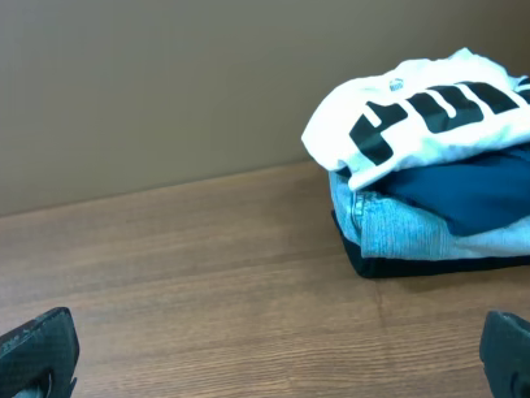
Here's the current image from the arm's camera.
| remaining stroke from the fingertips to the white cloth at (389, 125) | 26.3 cm. |
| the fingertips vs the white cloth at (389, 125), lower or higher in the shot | Lower. |
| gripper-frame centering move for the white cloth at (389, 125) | 8.1 cm to the right / 3.6 cm down. |
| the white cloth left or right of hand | Right. |
